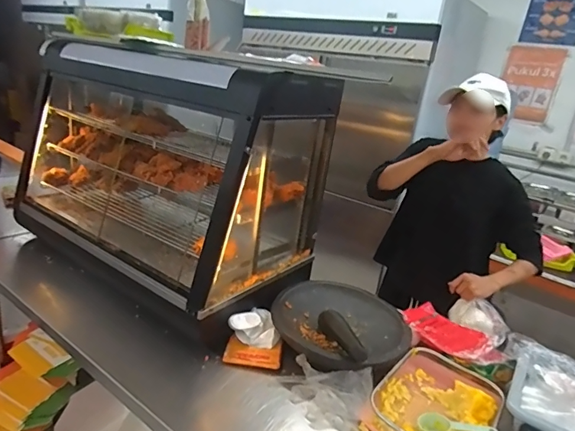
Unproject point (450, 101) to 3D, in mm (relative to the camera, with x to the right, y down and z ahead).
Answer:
(472, -331, 1235)

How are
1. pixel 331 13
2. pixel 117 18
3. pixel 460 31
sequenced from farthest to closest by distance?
pixel 460 31
pixel 331 13
pixel 117 18

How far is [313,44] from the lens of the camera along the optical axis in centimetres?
209.7

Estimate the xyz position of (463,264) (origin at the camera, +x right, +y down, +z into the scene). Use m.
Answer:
(0.536, 0.150, 1.300)

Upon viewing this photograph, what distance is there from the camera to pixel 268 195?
1.040 meters

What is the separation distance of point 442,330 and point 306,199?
47.8 centimetres

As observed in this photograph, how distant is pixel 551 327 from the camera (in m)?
2.291

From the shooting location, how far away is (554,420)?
83.3 centimetres

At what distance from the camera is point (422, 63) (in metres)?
1.834

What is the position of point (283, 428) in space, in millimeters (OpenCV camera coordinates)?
(-7, 402, 796)

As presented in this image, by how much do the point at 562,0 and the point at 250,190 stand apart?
1970mm

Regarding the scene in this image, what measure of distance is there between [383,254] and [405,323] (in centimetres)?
42.8

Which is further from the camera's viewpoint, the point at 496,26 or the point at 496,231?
the point at 496,26

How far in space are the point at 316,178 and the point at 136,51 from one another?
0.587 metres

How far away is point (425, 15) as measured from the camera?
5.902 feet

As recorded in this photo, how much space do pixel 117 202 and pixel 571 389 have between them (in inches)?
49.93

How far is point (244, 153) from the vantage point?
86.8 cm

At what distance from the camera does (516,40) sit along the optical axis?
2.151m

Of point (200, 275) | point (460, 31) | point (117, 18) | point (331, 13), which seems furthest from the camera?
point (460, 31)

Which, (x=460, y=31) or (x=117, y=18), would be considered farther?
(x=460, y=31)

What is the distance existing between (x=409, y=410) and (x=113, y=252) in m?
0.806

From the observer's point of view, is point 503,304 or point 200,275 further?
point 503,304

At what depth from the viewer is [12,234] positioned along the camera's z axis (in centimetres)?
136.9
